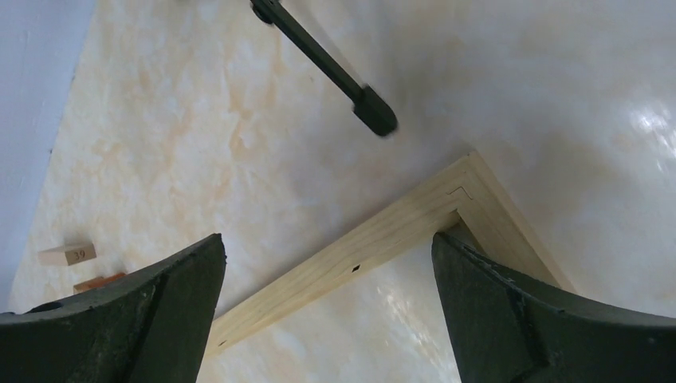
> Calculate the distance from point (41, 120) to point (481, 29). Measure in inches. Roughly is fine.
~16 inches
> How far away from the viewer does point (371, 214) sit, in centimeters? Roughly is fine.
~17 centimeters
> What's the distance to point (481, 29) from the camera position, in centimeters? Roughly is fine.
~13 centimeters
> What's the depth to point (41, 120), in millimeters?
~346 millimeters
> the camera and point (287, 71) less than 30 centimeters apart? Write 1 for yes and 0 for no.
1
